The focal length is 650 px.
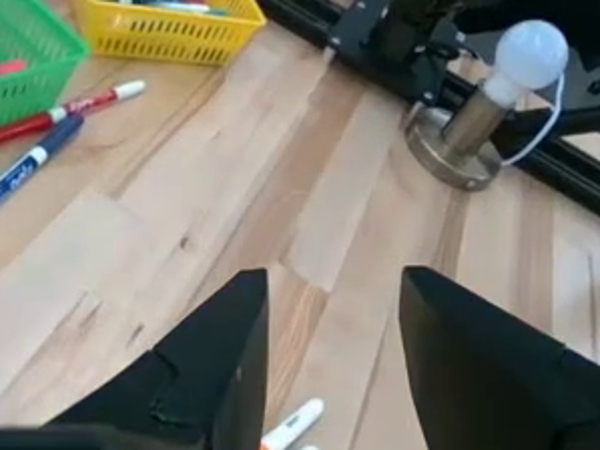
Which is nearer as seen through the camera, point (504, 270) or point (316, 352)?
point (316, 352)

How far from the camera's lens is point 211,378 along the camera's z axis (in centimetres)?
6.9

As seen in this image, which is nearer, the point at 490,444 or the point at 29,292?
the point at 490,444

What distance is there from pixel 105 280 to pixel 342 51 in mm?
368

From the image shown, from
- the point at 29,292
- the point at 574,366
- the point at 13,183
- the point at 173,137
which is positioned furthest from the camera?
the point at 173,137

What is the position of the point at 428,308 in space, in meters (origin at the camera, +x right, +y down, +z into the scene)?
(0.018, 0.011, 0.092)

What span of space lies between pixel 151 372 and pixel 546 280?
1.804 feet

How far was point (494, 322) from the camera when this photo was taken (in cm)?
8.4

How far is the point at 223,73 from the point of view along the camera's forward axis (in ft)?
1.855

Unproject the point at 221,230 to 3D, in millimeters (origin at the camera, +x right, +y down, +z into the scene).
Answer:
(-54, 3, 446)

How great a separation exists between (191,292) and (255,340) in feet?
1.062

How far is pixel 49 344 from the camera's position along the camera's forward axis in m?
0.342

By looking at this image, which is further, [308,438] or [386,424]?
[386,424]

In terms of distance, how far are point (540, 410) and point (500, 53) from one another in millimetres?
531

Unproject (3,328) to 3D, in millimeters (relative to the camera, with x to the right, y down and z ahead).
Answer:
(-155, 54, 336)

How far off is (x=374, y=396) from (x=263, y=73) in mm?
315

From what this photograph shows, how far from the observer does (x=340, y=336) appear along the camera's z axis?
43.0 cm

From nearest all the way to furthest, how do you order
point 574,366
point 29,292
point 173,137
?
point 574,366, point 29,292, point 173,137

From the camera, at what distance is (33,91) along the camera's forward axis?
41.3 centimetres

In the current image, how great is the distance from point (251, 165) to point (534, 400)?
0.446 m

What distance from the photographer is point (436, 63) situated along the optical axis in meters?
0.674

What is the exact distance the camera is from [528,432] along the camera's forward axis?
6.7 centimetres

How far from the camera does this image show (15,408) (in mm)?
314
